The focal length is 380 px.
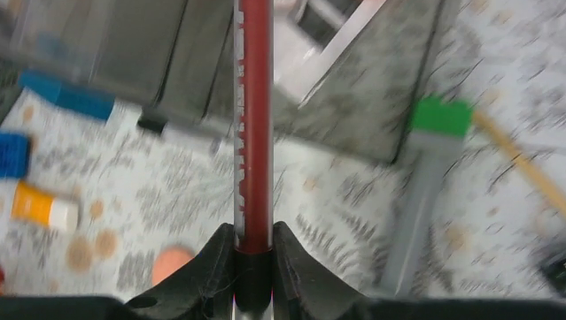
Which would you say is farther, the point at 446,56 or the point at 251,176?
the point at 446,56

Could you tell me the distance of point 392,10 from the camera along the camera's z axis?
29.9cm

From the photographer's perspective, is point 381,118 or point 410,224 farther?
point 381,118

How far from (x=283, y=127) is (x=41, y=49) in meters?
0.191

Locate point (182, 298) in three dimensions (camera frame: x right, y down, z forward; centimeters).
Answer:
(-2.0, 2.8, 7.3)

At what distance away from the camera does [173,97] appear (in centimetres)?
23.9

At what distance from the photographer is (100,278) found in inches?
14.58

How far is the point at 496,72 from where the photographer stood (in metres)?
0.267

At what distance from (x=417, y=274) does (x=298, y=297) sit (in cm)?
21.6

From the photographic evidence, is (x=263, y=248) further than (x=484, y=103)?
No

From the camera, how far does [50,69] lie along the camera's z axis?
16.3cm

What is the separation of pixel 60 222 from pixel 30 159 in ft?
0.381

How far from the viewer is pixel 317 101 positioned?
0.311 meters

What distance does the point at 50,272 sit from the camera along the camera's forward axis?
0.400 metres

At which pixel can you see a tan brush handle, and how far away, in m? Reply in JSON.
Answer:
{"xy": [532, 180], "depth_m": 0.246}

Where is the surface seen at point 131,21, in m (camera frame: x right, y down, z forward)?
(-0.079, -0.072, 0.199)

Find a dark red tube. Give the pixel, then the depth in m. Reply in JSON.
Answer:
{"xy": [255, 100], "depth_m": 0.125}

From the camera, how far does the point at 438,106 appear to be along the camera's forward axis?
0.246m

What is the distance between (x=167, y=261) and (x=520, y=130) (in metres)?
0.289

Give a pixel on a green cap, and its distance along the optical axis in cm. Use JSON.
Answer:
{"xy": [442, 117], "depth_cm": 24.4}
